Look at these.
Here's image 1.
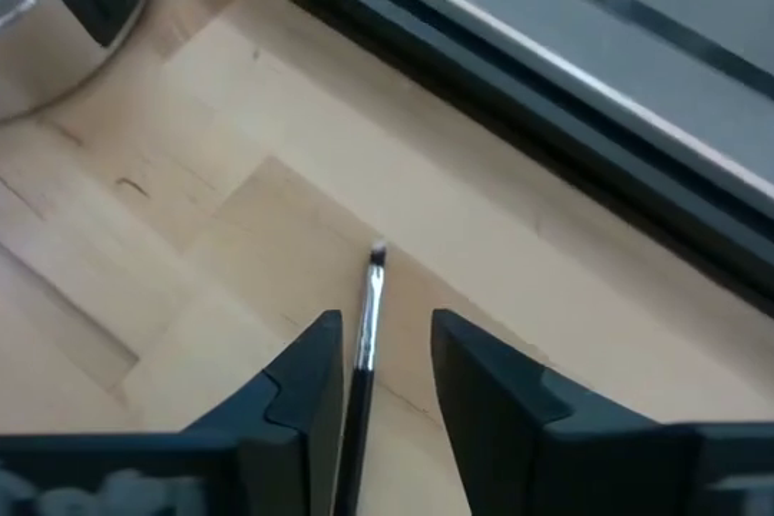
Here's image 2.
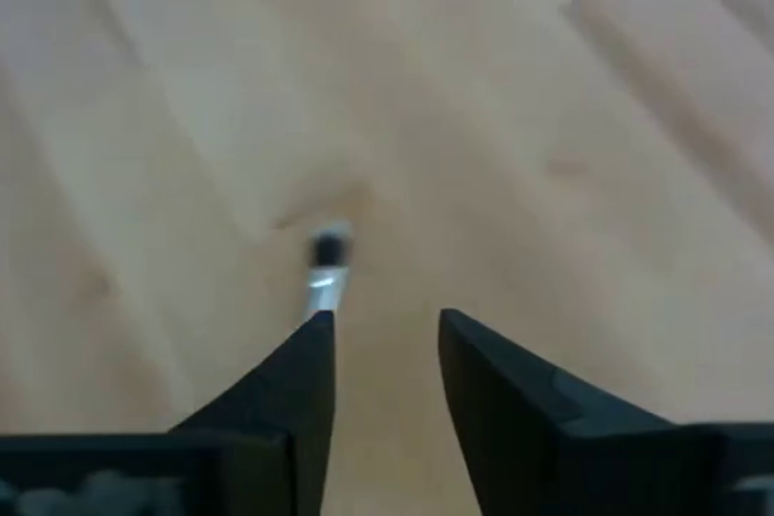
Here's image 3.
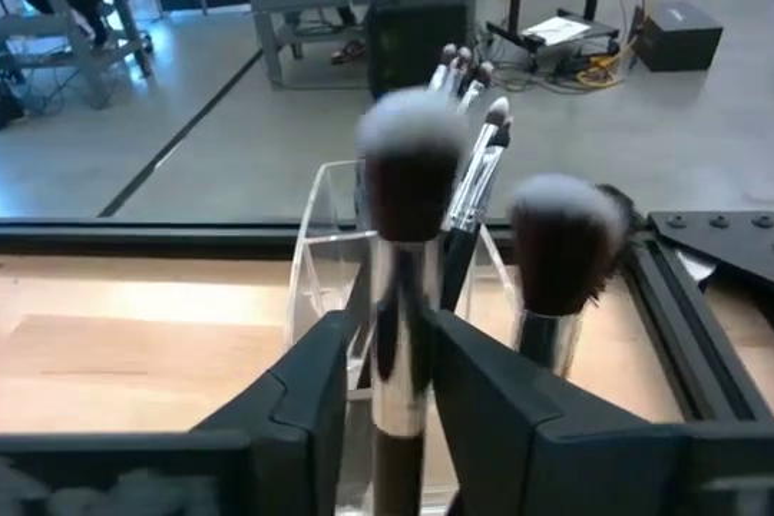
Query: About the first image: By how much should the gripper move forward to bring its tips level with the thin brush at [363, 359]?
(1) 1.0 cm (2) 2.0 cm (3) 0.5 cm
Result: 2
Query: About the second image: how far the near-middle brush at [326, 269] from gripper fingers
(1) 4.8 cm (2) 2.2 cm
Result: 1
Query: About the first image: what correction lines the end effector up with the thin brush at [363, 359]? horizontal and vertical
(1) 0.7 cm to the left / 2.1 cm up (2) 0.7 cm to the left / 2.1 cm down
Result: 2
